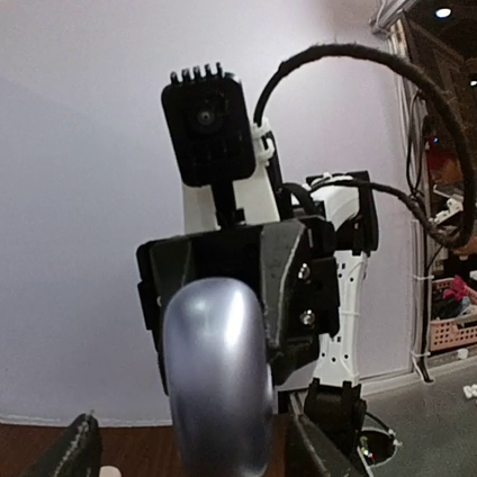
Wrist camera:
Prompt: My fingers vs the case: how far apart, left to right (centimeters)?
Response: 0.6cm to the right.

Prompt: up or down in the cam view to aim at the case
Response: Move up in the image.

